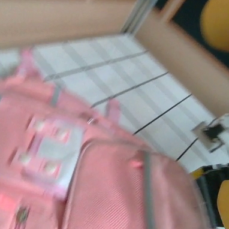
How far off is the back rail at column 25, row 17 from whoever took this picture?
Answer: 50.5 cm.
How far off is the point at column 154, row 204 from whoever took this picture?
Answer: 29.0 cm.
How far off is the point at column 44, row 112 from whoever took this picture?
Answer: 35.8 cm.
How far off is the point at column 87, row 87 from whoever took this picture?
Answer: 53.8 cm.
